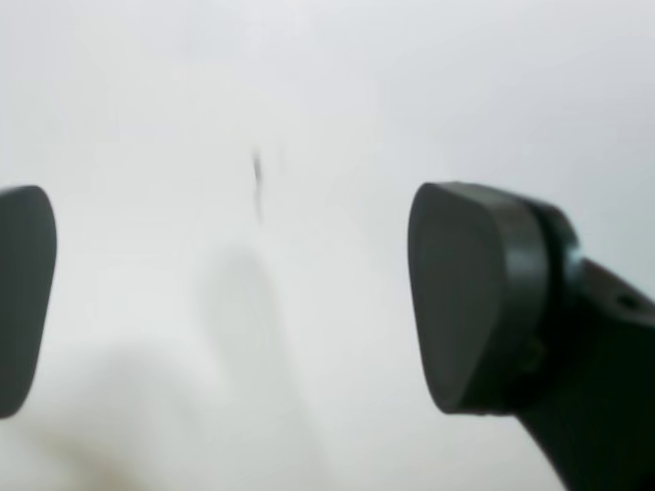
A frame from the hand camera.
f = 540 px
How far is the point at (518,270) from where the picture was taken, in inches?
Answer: Approximately 3.0 inches.
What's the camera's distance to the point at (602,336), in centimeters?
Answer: About 7.5 centimeters from the camera.
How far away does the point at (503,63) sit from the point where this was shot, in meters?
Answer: The camera is 0.251 meters from the point at (503,63).
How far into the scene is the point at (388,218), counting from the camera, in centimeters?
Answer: The depth is 22.4 centimeters.
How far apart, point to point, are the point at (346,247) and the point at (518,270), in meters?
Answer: The distance is about 0.146 meters.
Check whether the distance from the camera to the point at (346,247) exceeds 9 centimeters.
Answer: yes
